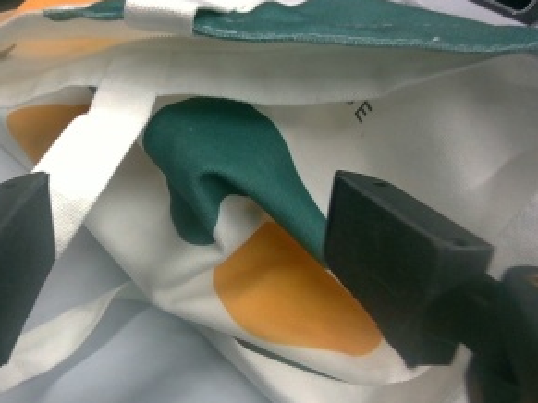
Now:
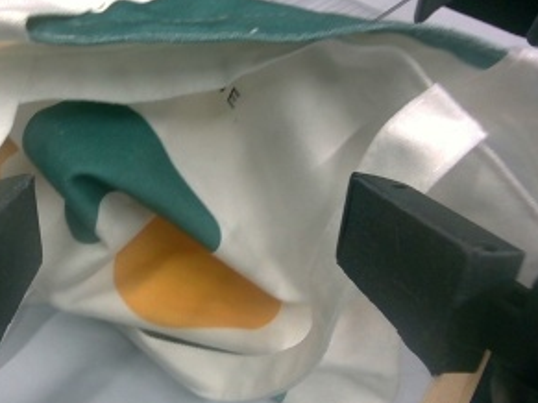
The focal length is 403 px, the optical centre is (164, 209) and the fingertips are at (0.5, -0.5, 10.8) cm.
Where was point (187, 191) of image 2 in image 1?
[310, 202]
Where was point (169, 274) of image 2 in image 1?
[270, 286]
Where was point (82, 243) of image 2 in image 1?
[191, 243]
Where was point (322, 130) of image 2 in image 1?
[475, 152]
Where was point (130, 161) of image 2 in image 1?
[259, 165]
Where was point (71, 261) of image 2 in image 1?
[179, 261]
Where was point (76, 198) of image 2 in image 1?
[200, 197]
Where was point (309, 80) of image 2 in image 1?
[465, 98]
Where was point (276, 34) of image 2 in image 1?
[461, 44]
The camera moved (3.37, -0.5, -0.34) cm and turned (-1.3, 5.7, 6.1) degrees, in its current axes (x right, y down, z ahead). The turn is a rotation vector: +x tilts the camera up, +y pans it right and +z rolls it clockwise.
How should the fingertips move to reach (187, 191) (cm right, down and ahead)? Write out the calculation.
Same point in image 1: (310, 202)
Lens distortion: small
Without the rotation = (310, 202) rotated by (1.3, -5.7, -6.1) degrees = (264, 180)
Disparity in x = 264 − 187 = 77 px
Pixels from centre = 264 − 164 = 100 px
Depth = (focal length × move right − pixels from centre × move ahead) ÷ disparity = (403 × 3.37 − 100 × (-0.34)) ÷ 77 = (1358.11 − (-34)) ÷ 77 = 1392.11 ÷ 77 = 18.1 cm
Right of the camera = (x − centre x) × depth ÷ focal length = (187 − 164) × 18.1 ÷ 403 = 1.0 cm
Down from the camera = (y − centre y) × depth ÷ focal length = (191 − 209) × 18.1 ÷ 403 = -0.8 cm
From the fingertips = (right, down, depth) − fingertips = (1.0, -0.8, 18.1) − (0.5, -0.5, 10.8) = (0.5, -0.3, 7.3) cm
If I closed now, would that point be between the fingertips? no
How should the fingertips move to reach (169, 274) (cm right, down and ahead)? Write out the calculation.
Same point in image 1: (270, 286)
Lens distortion: small
Without the rotation = (270, 286) rotated by (1.3, -5.7, -6.1) degrees = (235, 266)
Disparity in x = 235 − 169 = 66 px
Pixels from centre = 235 − 164 = 71 px
Depth = (focal length × move right − pixels from centre × move ahead) ÷ disparity = (403 × 3.37 − 71 × (-0.34)) ÷ 66 = (1358.11 − (-24.14)) ÷ 66 = 1382.25 ÷ 66 = 20.9 cm
Right of the camera = (x − centre x) × depth ÷ focal length = (169 − 164) × 20.9 ÷ 403 = 0.3 cm
Down from the camera = (y − centre y) × depth ÷ focal length = (274 − 209) × 20.9 ÷ 403 = 3.4 cm
From the fingertips = (right, down, depth) − fingertips = (0.3, 3.4, 20.9) − (0.5, -0.5, 10.8) = (-0.2, 3.9, 10.1) cm
If I closed now, would that point be between the fingertips? no
